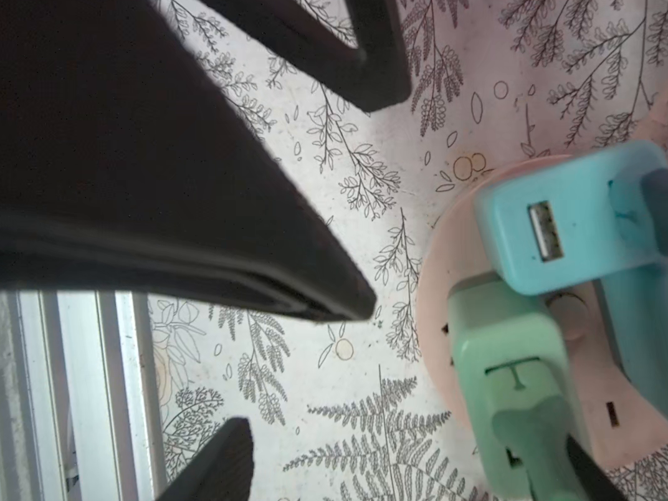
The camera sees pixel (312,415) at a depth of 7.7 inches.
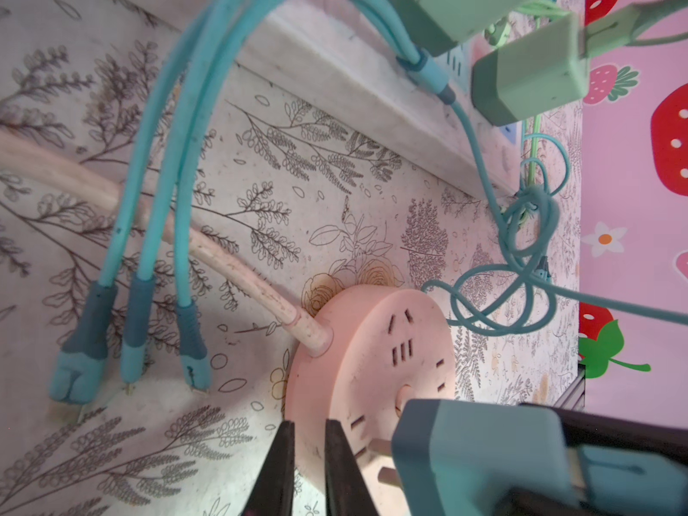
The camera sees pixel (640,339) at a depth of 23.3 inches.
